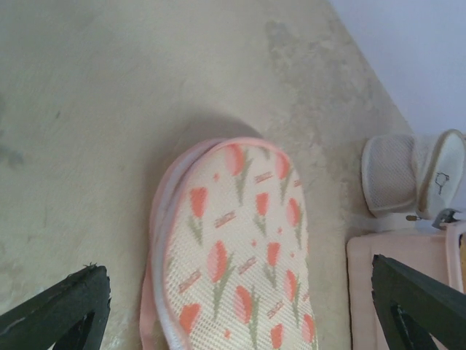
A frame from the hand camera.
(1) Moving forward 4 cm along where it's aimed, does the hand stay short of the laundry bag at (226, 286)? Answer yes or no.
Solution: Yes.
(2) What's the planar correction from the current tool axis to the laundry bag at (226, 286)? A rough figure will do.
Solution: Go 1 cm left and 10 cm down.
